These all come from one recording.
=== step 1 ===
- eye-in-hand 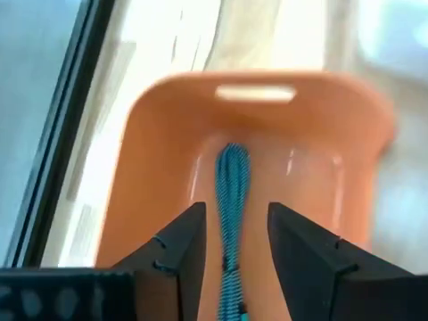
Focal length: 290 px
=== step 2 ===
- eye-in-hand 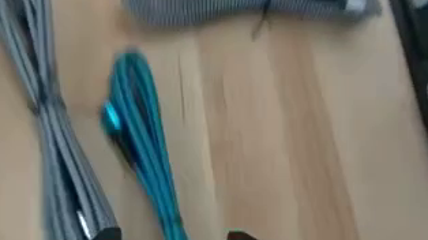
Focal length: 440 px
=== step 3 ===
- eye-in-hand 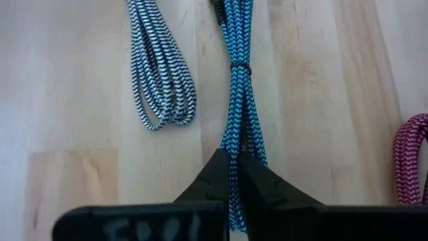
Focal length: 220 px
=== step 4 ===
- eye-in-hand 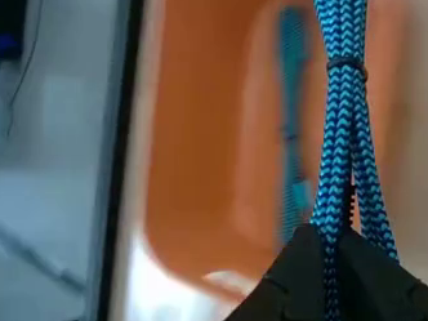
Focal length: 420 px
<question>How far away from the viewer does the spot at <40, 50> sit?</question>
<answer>245.6 cm</answer>
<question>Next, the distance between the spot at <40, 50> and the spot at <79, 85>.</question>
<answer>44.1 cm</answer>
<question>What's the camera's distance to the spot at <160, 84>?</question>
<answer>27.4 cm</answer>
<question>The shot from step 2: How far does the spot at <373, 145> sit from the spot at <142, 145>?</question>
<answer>13.7 cm</answer>
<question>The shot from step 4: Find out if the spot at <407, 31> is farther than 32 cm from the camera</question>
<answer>no</answer>
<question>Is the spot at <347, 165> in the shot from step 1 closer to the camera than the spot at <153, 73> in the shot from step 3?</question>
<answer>no</answer>
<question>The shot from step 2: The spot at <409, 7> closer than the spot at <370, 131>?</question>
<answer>no</answer>
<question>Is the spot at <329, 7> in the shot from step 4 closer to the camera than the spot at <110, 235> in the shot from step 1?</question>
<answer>yes</answer>
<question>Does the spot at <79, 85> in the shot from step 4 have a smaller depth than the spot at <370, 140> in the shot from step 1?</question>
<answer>no</answer>
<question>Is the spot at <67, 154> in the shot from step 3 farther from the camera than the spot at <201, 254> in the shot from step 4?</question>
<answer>no</answer>
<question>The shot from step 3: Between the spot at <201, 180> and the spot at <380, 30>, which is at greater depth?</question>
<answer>the spot at <380, 30></answer>
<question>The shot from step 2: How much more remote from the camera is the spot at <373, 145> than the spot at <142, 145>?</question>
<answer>6.7 cm</answer>
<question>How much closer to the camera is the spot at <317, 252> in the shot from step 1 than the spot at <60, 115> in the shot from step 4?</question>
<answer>223.8 cm</answer>
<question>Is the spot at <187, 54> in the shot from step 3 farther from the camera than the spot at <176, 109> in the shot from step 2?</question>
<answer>no</answer>
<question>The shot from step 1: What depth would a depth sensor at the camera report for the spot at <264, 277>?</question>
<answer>20.4 cm</answer>
